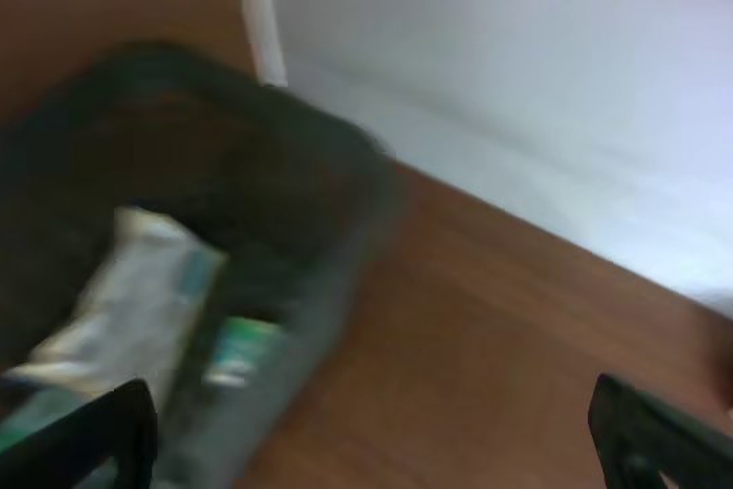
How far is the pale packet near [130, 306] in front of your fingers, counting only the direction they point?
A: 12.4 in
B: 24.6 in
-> A
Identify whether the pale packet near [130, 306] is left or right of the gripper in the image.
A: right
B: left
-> B
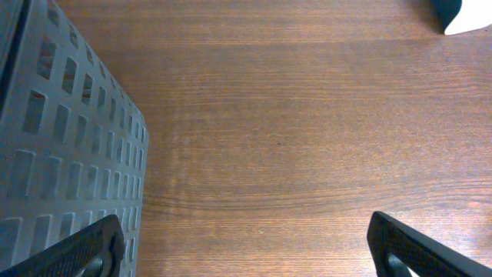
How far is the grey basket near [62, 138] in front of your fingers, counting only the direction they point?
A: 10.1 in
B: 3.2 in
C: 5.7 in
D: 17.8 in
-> B
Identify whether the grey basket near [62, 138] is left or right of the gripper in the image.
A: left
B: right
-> A
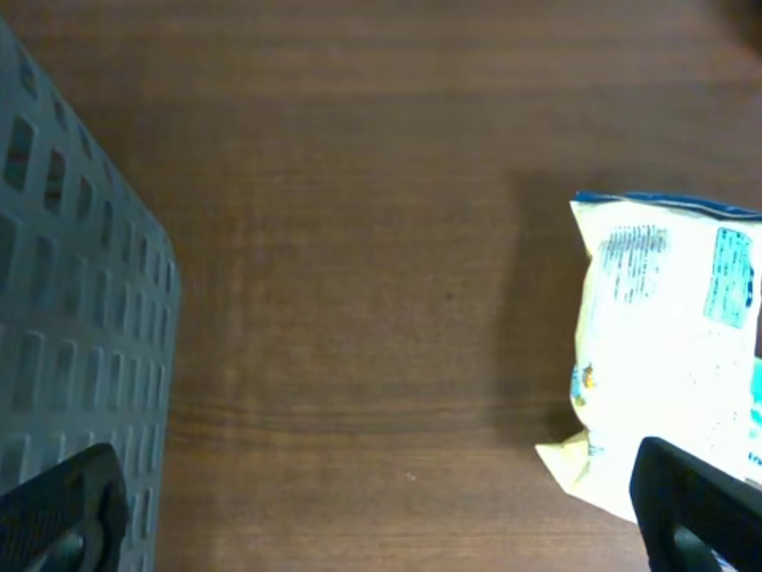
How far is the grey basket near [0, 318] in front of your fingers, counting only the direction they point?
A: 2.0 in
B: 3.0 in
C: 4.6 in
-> B
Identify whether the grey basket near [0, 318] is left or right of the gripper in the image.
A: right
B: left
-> B
